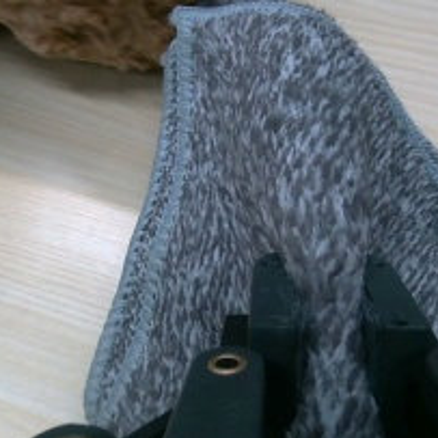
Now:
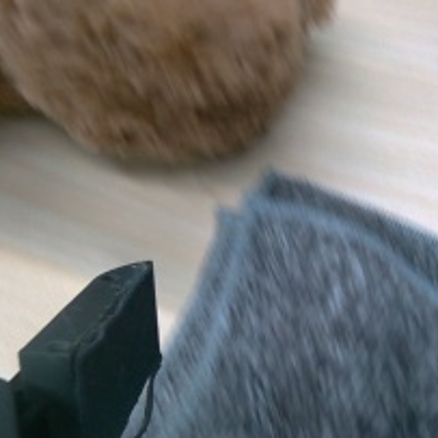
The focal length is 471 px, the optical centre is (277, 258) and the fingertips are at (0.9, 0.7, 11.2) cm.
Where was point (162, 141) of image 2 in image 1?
[111, 37]
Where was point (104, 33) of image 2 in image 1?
out of view
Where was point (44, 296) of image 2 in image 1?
out of view
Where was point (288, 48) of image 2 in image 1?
out of view
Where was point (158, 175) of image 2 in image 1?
[109, 93]
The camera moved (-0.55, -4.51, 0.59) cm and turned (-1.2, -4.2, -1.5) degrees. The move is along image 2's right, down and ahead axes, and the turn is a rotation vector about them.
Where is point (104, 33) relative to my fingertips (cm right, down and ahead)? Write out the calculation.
Same point in image 1: out of view, so can't triangulate
Estimated depth ≈ 15.8 cm
Right of the camera = (x − centre x) × depth / focal length = (104 − 277) × 15.8 / 471 = -5.8 cm
Down from the camera = (y − centre y) × depth / focal length = (33 − 258) × 15.8 / 471 = -7.5 cm
From the fingertips = (right, down, depth) − fingertips = (-5.8, -7.5, 15.8) − (0.9, 0.7, 11.2) = (-6.7, -8.2, 4.6) cm
Is that point where the fingertips would close? no
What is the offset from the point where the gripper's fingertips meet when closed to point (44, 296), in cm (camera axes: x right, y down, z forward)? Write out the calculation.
Same point in image 1: out of view, so can't triangulate
Estimated depth ≈ 18.2 cm
Right of the camera = (x − centre x) × depth / focal length = (44 − 277) × 18.2 / 471 = -9.0 cm
Down from the camera = (y − centre y) × depth / focal length = (296 − 258) × 18.2 / 471 = 1.5 cm
From the fingertips = (right, down, depth) − fingertips = (-9.0, 1.5, 18.2) − (0.9, 0.7, 11.2) = (-9.9, 0.8, 7.0) cm
Is that point where the fingertips would close? no
